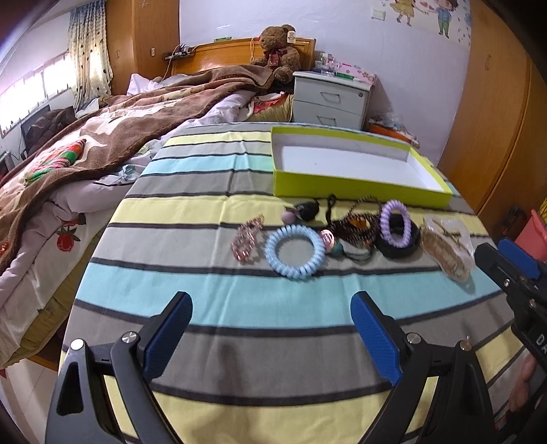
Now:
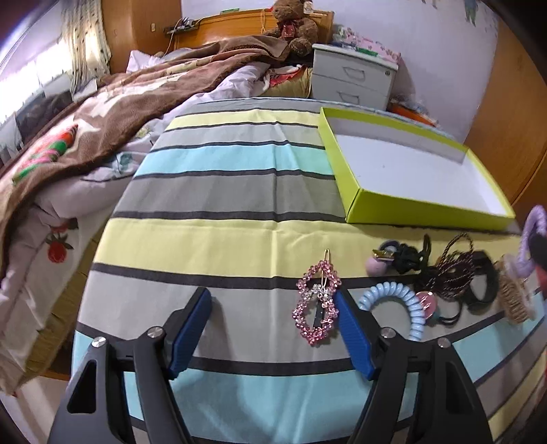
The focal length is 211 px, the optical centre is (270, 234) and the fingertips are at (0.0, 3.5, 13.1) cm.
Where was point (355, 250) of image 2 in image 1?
[277, 210]
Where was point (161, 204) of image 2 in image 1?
[158, 189]
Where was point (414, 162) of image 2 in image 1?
[350, 161]
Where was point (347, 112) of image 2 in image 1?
[296, 129]
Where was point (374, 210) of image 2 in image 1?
[293, 186]
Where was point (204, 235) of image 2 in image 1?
[183, 204]
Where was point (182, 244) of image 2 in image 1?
[170, 208]
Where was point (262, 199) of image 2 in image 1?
[221, 185]
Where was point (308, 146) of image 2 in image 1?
[260, 155]
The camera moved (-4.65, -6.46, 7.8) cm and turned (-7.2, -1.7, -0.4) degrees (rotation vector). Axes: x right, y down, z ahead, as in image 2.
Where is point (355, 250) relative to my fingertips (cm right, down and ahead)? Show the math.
In image 1: (277, 210)
Lens distortion: too large to triangulate
Depth by eye ~ 14.0 cm
Right of the camera ~ 6.0 cm
Down from the camera ~ 1.1 cm
Offset = (right, down, depth) - fingertips = (6.0, 1.1, 14.0) - (0.0, 3.5, 13.1) = (6.0, -2.4, 0.9) cm
Between the fingers? no
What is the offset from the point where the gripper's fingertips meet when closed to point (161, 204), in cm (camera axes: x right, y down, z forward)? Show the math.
In image 1: (158, 189)
Lens distortion: too large to triangulate
Depth by eye ~ 16.2 cm
Right of the camera ~ -9.3 cm
Down from the camera ~ -2.6 cm
Offset = (right, down, depth) - fingertips = (-9.3, -2.6, 16.2) - (0.0, 3.5, 13.1) = (-9.3, -6.1, 3.1) cm
Between the fingers? no
